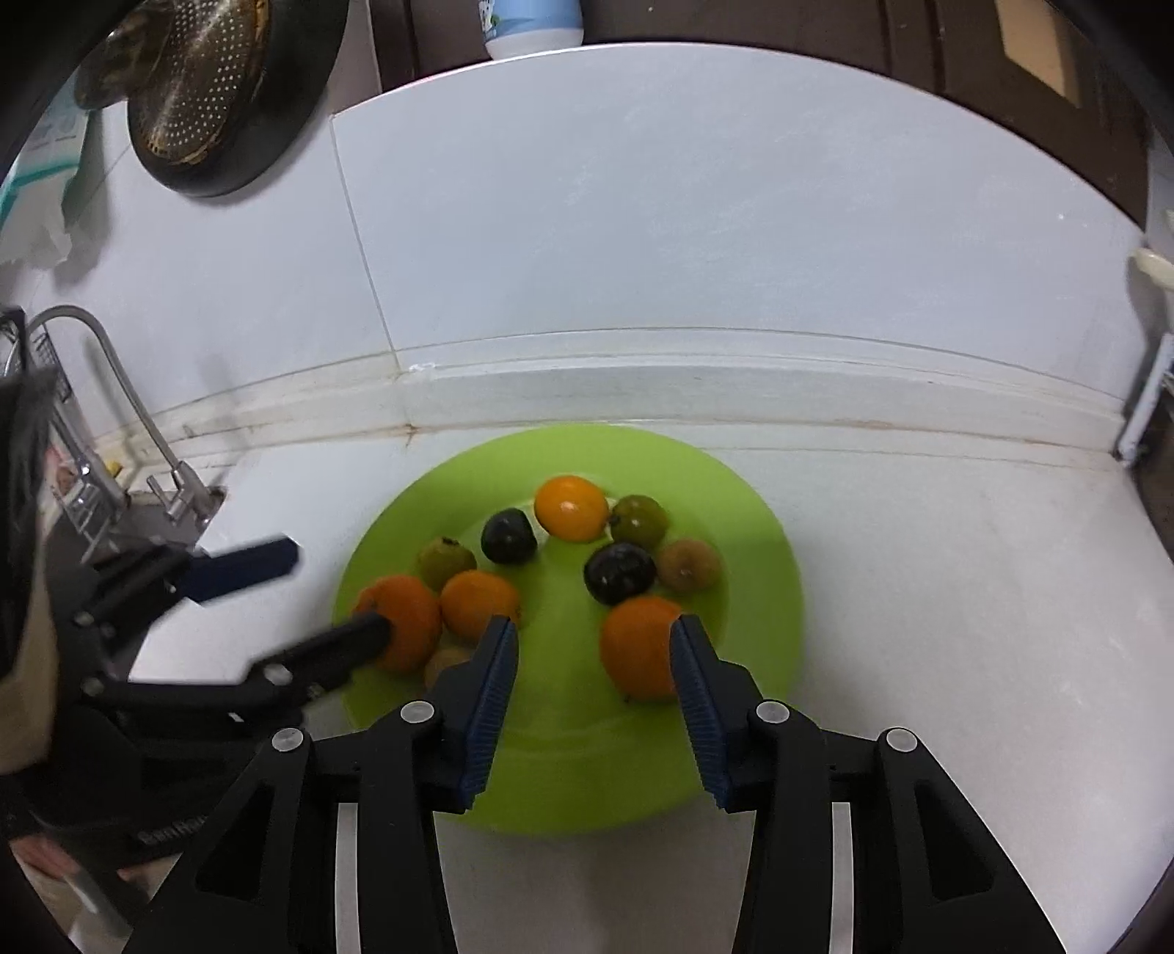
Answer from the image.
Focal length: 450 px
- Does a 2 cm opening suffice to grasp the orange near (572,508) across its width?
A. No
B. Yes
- A
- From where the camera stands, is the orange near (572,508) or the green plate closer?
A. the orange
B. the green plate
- B
